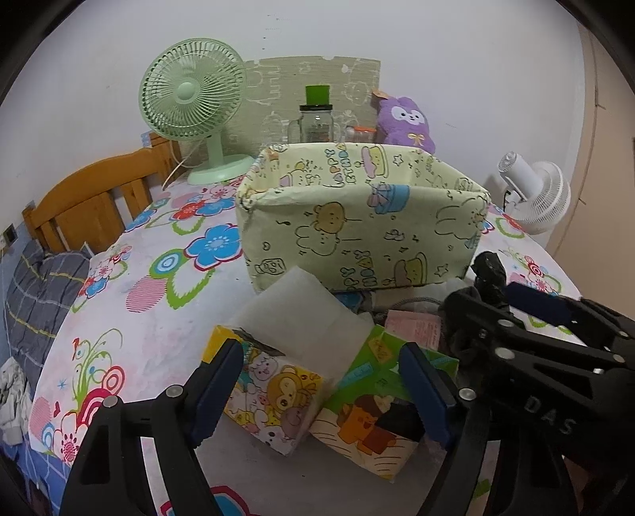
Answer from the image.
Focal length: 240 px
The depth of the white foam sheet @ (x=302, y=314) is 15.8 cm.
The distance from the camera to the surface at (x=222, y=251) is 26.6 cm.
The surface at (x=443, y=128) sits 57.5 cm from the camera.
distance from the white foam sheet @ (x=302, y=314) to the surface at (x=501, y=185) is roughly 97.6 cm
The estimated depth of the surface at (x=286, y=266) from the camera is 18.2 cm.
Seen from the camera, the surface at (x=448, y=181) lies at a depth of 20.4 cm.
